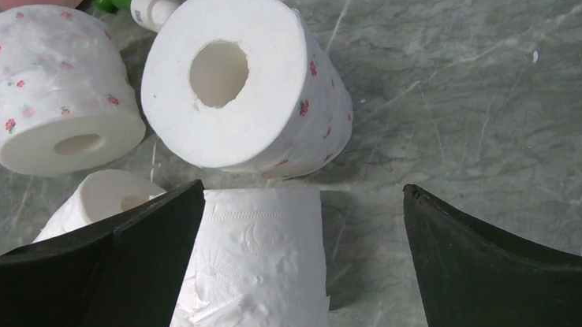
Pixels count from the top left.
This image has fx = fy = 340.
Query: lateral offset of the rose-dotted paper towel roll @ (67, 124) from the gripper fingers? Give it in cm. Count right as positive.
Result: -19.1
Query: Tool tip moves 20 centimeters along its heading. Still short of the rose-dotted paper towel roll @ (67, 124) afterwards?
Result: Nope.
Query: Tell the distance of the fingers tips to the plain embossed roll @ (252, 292). Give it in cm.
Result: 7.7
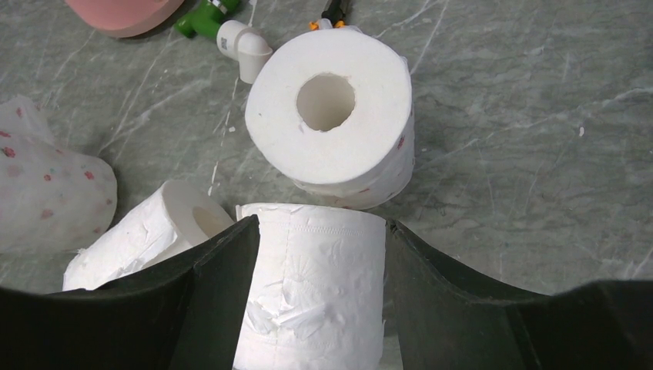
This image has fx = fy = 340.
Query: lateral offset of the plain white paper roll @ (178, 219) from the gripper fingers? Give it in cm. Count right as positive.
Result: -10.8
Query: Tool tip moves 3 centimeters along its heading. Still short of the plain white paper roll @ (178, 219) afterwards?
Result: Yep.
